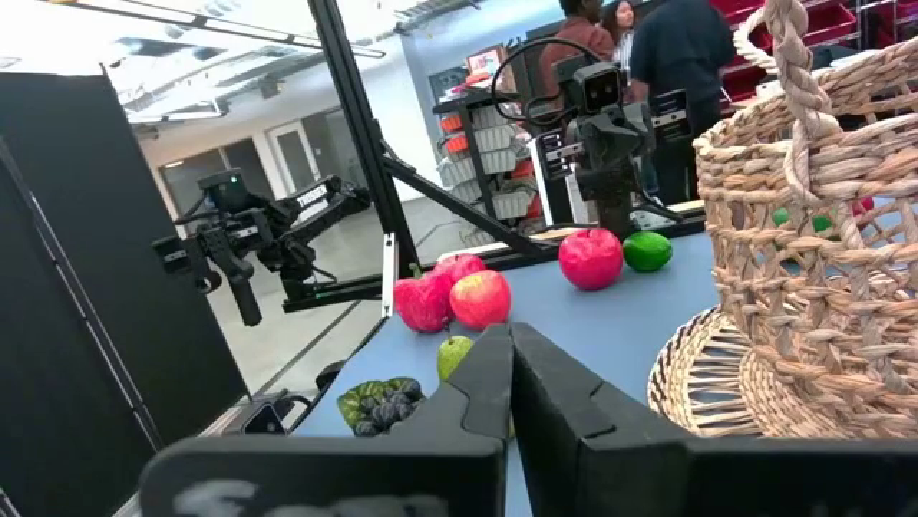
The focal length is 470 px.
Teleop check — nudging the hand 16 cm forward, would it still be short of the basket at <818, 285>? no
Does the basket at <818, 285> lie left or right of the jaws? right
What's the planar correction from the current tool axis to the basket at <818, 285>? 14.2 cm to the right, then 2.3 cm down
